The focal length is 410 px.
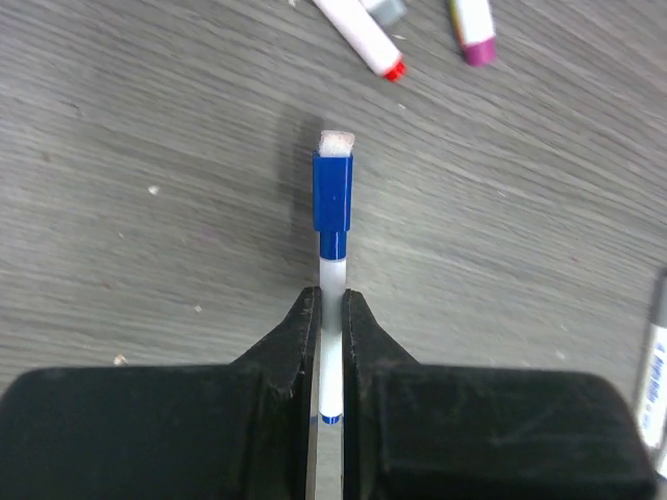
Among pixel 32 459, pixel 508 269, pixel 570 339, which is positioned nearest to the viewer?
pixel 32 459

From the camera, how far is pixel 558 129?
16.4 cm

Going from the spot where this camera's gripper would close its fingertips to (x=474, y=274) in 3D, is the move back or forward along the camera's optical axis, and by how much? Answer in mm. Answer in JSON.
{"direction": "forward", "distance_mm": 29}

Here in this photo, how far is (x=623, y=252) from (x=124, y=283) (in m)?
0.223

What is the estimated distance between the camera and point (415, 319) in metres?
0.179

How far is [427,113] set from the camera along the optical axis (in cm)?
14.7

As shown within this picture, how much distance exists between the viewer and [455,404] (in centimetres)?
3.3

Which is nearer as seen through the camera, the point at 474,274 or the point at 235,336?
the point at 235,336

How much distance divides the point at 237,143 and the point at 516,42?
0.349 ft

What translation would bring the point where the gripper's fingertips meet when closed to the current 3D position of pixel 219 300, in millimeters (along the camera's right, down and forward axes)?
(-40, 1, 1)

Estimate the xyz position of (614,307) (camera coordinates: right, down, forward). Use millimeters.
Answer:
(147, 29, 212)

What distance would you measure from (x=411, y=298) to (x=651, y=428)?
0.648 ft

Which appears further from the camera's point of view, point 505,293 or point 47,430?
point 505,293

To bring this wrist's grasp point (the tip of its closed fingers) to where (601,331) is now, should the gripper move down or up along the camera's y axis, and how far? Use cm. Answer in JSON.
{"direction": "down", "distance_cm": 2.6}

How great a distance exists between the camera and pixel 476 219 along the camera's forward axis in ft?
0.553

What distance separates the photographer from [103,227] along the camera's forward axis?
0.131 metres

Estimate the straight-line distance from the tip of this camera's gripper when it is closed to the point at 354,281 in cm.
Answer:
1.8

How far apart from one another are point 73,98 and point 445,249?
139 mm

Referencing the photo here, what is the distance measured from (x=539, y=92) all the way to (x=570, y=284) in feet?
0.311

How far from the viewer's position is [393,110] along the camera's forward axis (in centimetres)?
14.3

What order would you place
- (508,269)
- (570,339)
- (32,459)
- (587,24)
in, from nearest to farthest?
(32,459) < (587,24) < (508,269) < (570,339)

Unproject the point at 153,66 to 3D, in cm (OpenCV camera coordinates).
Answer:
(-5.3, -5.4, 11.9)

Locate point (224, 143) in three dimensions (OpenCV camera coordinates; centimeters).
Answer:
(-3.5, -3.5, 13.2)

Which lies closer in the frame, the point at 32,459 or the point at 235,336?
the point at 32,459

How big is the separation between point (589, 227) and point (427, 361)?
97 mm

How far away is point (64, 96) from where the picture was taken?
115 mm

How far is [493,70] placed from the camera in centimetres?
14.8
